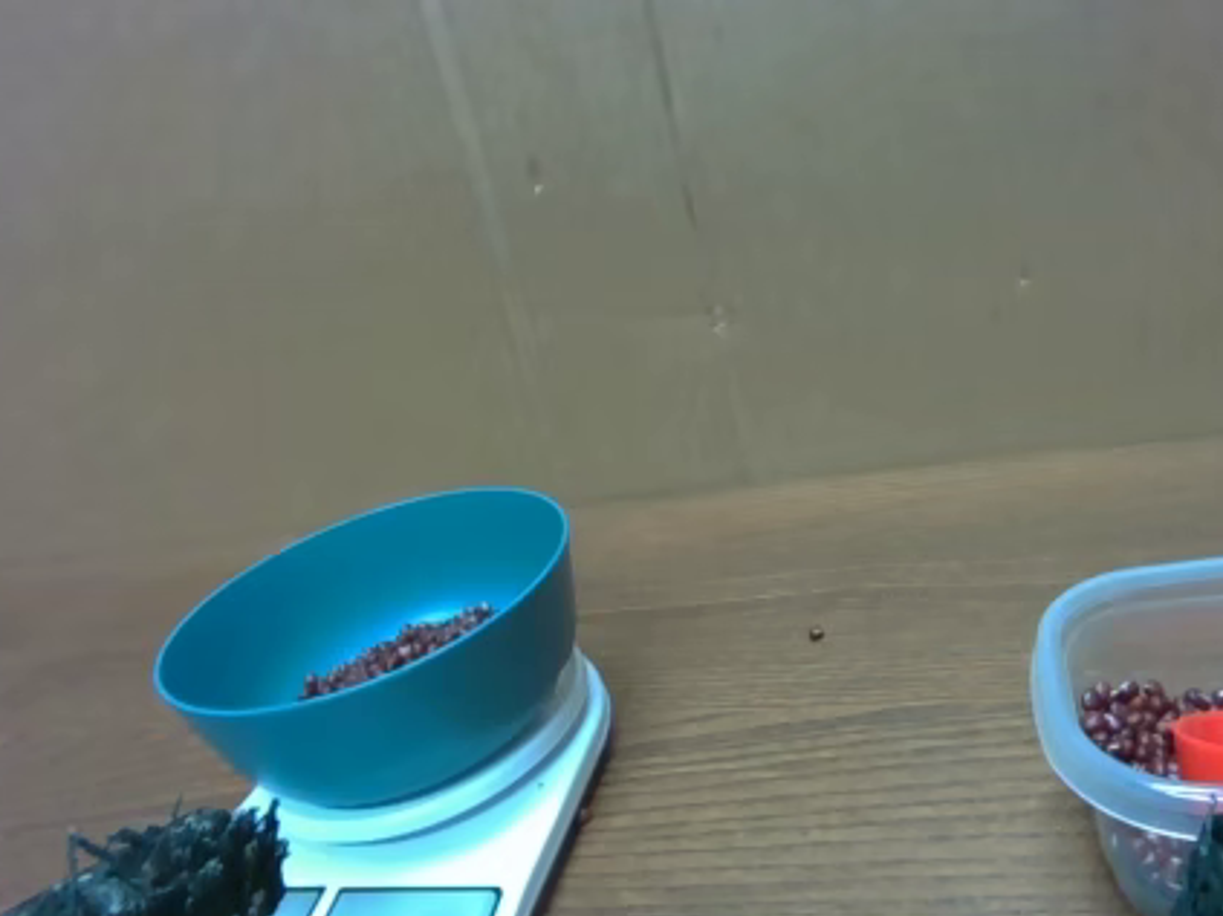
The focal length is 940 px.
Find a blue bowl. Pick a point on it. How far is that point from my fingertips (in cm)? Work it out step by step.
Where the fingertips would meet: pixel (733, 860), depth: about 9.5 cm
Blue bowl: pixel (368, 746), depth: about 32.3 cm
Ahead = object depth - fingertip depth = 32.3 - 9.5 = 22.8 cm
Right of the fingertips: about -12.6 cm
Down from the fingertips: about 4.5 cm
Straight-line distance = sqrt(ahead^2 + right^2 + down^2) = sqrt(22.8^2 + (-12.6)^2 + 4.5^2) = 26.4 cm
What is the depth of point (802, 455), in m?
0.638
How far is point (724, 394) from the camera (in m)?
0.631
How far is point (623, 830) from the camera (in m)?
0.369
